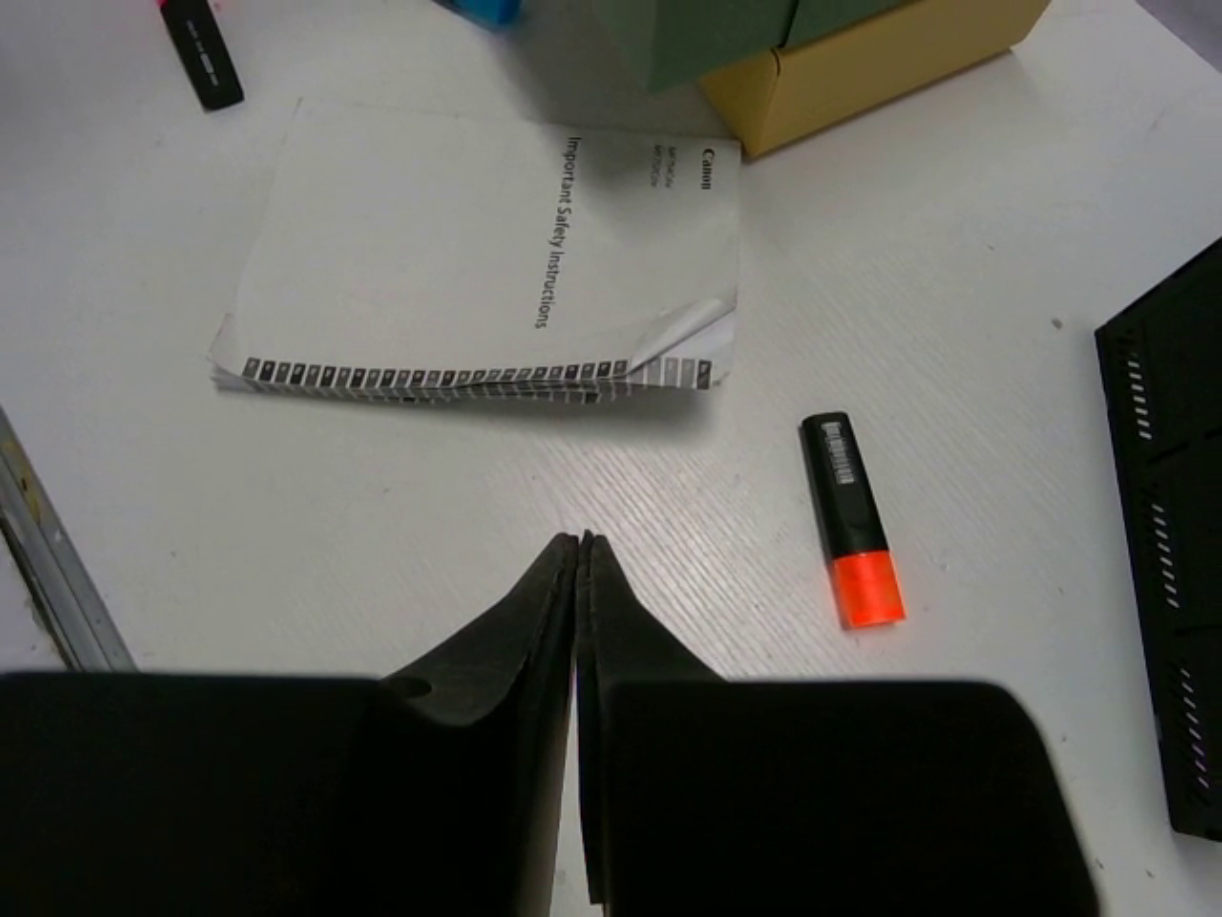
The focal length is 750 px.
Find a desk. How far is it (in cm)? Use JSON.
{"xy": [287, 497], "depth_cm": 36.0}
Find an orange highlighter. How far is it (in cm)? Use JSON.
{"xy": [850, 518], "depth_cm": 35.2}
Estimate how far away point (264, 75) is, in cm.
44.0
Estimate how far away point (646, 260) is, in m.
0.40
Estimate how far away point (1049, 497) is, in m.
0.38
